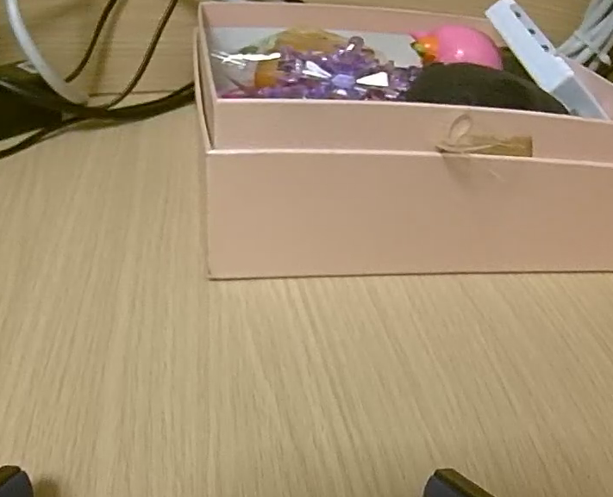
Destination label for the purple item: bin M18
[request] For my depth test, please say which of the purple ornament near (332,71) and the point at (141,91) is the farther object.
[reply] The point at (141,91).
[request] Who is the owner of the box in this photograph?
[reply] The photo cannot show this.
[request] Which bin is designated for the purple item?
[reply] Bin M18
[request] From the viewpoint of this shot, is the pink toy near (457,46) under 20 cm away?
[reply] No.
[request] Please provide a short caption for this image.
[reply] Open box of trinkets on a desk
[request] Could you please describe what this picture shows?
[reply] A pale pink box holding assorted small items, including a purple beaded ornament and a bright pink object, rests on a wood-grain surface with cables behind it.
